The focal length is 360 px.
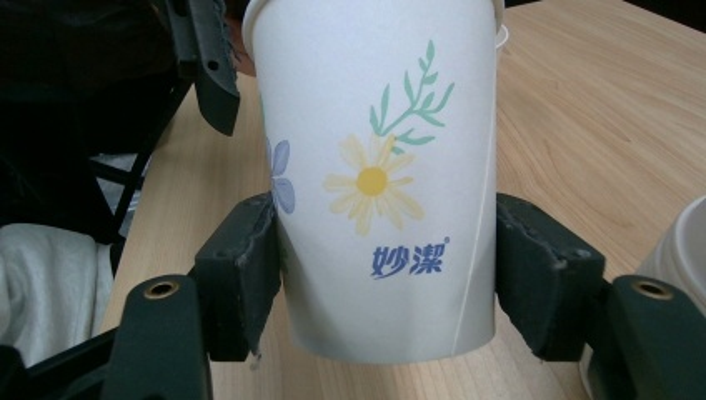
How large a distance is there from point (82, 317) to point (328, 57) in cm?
29.4

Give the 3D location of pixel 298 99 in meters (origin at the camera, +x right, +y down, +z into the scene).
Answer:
(-0.010, -0.019, 0.069)

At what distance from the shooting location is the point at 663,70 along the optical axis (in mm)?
350

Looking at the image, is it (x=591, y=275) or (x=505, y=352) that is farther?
(x=505, y=352)

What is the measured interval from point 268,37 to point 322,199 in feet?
0.111

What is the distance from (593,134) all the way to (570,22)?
0.236 metres

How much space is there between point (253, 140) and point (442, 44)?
0.315 meters

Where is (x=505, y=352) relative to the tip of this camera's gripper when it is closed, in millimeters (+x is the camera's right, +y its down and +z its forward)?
(72, 74, 77)

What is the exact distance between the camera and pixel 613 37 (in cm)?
41.0

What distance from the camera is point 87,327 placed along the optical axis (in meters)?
0.255

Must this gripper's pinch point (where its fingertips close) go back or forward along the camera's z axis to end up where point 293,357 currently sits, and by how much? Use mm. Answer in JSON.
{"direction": "forward", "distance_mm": 91}

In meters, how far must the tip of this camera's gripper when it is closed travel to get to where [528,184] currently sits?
0.202

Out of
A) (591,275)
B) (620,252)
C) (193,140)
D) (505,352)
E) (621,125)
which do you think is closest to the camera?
(591,275)

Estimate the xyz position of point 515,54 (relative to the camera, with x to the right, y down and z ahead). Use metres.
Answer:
(0.186, -0.166, 0.412)

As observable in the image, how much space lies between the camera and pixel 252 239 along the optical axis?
73 millimetres

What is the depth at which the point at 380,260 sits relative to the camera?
72mm

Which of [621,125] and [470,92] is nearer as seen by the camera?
[470,92]

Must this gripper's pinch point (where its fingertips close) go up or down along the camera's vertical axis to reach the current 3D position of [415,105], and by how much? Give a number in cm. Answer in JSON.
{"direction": "up", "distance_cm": 2.4}

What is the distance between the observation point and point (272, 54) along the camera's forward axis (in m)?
0.072

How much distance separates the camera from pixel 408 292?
73 mm

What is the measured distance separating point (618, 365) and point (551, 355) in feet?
0.041

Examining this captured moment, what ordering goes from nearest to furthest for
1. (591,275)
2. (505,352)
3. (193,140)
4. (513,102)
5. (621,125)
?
(591,275)
(505,352)
(621,125)
(513,102)
(193,140)

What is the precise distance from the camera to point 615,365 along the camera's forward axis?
6.1cm

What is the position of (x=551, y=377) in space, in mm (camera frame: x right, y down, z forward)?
(99, 88, 178)

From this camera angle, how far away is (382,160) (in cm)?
6.8

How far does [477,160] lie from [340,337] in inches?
1.84
